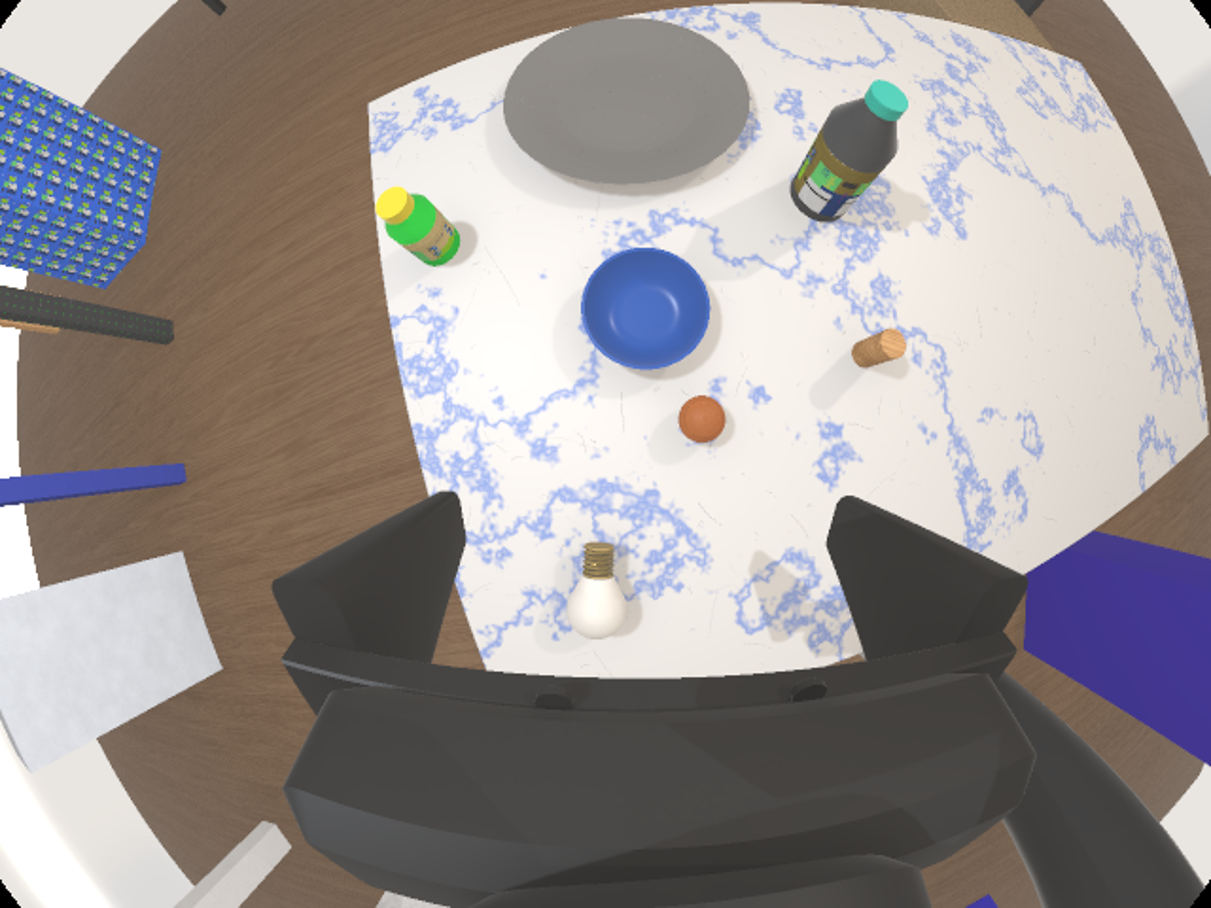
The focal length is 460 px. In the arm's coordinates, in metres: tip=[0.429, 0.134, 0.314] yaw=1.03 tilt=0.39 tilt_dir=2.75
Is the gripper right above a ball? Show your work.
Ball: at (702, 419)
Going straight down, the gripper lands at: (646, 461)
Gap right in the picture: about 0.044 m
Gap up in the picture: about 0.036 m
Picture right, in the arm's axes = (cos(yaw), sin(yaw)) = (cos(1.03), sin(1.03)) = (0.515, 0.857)
Picture up, in the arm's axes = (-sin(yaw), cos(yaw)) = (-0.857, 0.515)
Move = gap right * picture right + gap up * picture up = 0.044 * (0.515, 0.857) + 0.036 * (-0.857, 0.515) = (-0.008, 0.056) m
New position = tip + move = (0.429, 0.134) + (-0.008, 0.056) = (0.421, 0.190) m
Length of the move = sqrt((-0.008)^2 + 0.056^2) = 0.057 m
Lined up (within 0.02 m)? 0.057 >= 0.02, so no
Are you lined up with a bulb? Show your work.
Bulb: at (596, 594)
Going straight down, the gripper lands at: (646, 461)
Gap right in the picture: about -0.036 m
Gap up in the picture: about -0.105 m
Picture right, in the arm's axes = (cos(yaw), sin(yaw)) = (cos(1.03), sin(1.03)) = (0.515, 0.857)
Picture up, in the arm's axes = (-sin(yaw), cos(yaw)) = (-0.857, 0.515)
Move = gap right * picture right + gap up * picture up = -0.036 * (0.515, 0.857) + (-0.105) * (-0.857, 0.515) = (0.071, -0.085) m
New position = tip + move = (0.429, 0.134) + (0.071, -0.085) = (0.500, 0.049) m
Length of the move = sqrt(0.071^2 + (-0.085)^2) = 0.111 m
Lined up (within 0.02 m)? 0.111 >= 0.02, so no
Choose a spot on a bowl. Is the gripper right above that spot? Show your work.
Bowl: at (646, 309)
Going straight down, the gripper lands at: (646, 461)
Gap right in the picture: about -0.001 m
Gap up in the picture: about 0.131 m
Picture right, in the arm's axes = (cos(yaw), sin(yaw)) = (cos(1.03), sin(1.03)) = (0.515, 0.857)
Picture up, in the arm's axes = (-sin(yaw), cos(yaw)) = (-0.857, 0.515)
Move = gap right * picture right + gap up * picture up = -0.001 * (0.515, 0.857) + 0.131 * (-0.857, 0.515) = (-0.113, 0.067) m
New position = tip + move = (0.429, 0.134) + (-0.113, 0.067) = (0.316, 0.201) m
Length of the move = sqrt((-0.113)^2 + 0.067^2) = 0.131 m
Lined up (within 0.02 m)? 0.131 >= 0.02, so no
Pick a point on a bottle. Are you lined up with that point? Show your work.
Bottle: at (419, 226)
Going straight down, the gripper lands at: (646, 461)
Gap right in the picture: about -0.187 m
Gap up in the picture: about 0.195 m
Picture right, in the arm's axes = (cos(yaw), sin(yaw)) = (cos(1.03), sin(1.03)) = (0.515, 0.857)
Picture up, in the arm's axes = (-sin(yaw), cos(yaw)) = (-0.857, 0.515)
Move = gap right * picture right + gap up * picture up = -0.187 * (0.515, 0.857) + 0.195 * (-0.857, 0.515) = (-0.263, -0.060) m
New position = tip + move = (0.429, 0.134) + (-0.263, -0.060) = (0.166, 0.074) m
Length of the move = sqrt((-0.263)^2 + (-0.060)^2) = 0.270 m
Lined up (within 0.02 m)? 0.270 >= 0.02, so no
